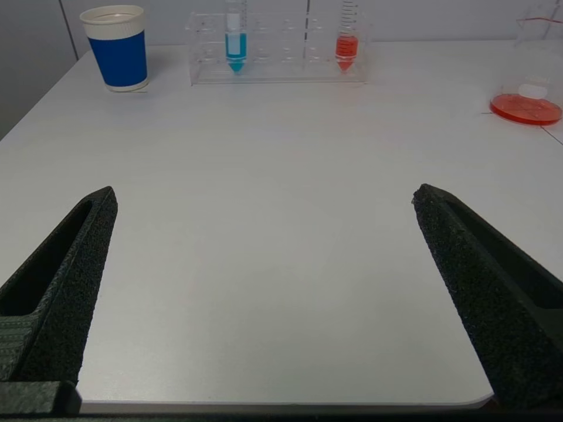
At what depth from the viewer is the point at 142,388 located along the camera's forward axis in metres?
0.21

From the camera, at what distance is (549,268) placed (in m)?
0.30

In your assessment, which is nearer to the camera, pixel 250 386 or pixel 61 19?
pixel 250 386

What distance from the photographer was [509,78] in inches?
18.08

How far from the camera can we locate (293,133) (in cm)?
42.1

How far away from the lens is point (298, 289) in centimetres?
26.6

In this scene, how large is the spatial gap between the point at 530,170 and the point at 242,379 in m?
0.34

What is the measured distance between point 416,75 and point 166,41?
41.1cm

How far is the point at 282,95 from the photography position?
0.49m

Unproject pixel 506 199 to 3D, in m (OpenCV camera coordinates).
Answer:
(0.196, -0.010, 0.353)

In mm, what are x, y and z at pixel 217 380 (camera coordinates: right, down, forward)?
(-37, 97, 215)

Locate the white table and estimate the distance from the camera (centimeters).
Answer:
[250, 234], 30.2 centimeters

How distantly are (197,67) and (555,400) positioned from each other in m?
0.53

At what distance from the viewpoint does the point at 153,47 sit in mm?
630

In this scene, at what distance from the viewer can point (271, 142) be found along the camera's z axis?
0.41 metres

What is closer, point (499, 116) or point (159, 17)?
point (499, 116)

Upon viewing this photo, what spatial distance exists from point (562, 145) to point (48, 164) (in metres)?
0.54

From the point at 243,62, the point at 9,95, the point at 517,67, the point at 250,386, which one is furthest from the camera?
the point at 9,95
